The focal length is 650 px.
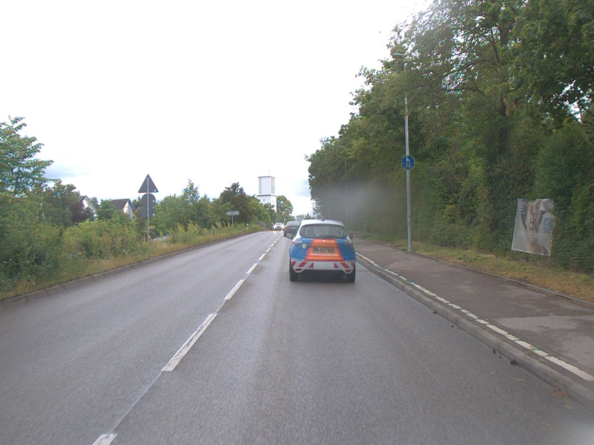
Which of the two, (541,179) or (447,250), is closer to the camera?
(541,179)

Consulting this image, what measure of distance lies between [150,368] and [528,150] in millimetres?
16595

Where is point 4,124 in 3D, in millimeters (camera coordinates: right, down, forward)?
(-6259, -1993, 14092)

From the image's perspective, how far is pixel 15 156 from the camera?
14.5m

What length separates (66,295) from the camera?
1331cm

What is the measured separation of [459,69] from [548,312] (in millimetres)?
13166

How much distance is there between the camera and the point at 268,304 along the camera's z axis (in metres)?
12.2

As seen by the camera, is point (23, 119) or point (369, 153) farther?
point (369, 153)

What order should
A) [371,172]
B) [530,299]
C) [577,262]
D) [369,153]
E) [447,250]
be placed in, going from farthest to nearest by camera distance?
[371,172], [369,153], [447,250], [577,262], [530,299]

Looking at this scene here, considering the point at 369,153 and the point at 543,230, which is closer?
the point at 543,230

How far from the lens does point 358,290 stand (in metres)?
14.9

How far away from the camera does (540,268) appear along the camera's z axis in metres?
16.8

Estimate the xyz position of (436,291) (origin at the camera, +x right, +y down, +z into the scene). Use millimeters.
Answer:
(2904, 1373, 13486)

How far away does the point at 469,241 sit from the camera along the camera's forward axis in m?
24.9

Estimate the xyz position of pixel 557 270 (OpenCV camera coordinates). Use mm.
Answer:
(6381, 1135, 15870)

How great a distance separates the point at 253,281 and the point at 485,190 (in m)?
9.52

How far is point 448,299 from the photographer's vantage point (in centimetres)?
1209

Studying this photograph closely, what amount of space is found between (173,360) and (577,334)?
508 cm

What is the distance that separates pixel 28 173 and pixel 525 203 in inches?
535

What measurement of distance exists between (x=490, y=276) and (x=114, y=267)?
34.4 ft

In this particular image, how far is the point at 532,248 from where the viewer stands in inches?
727

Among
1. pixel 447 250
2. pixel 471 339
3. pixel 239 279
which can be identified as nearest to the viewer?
pixel 471 339

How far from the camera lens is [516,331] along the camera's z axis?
28.6 ft
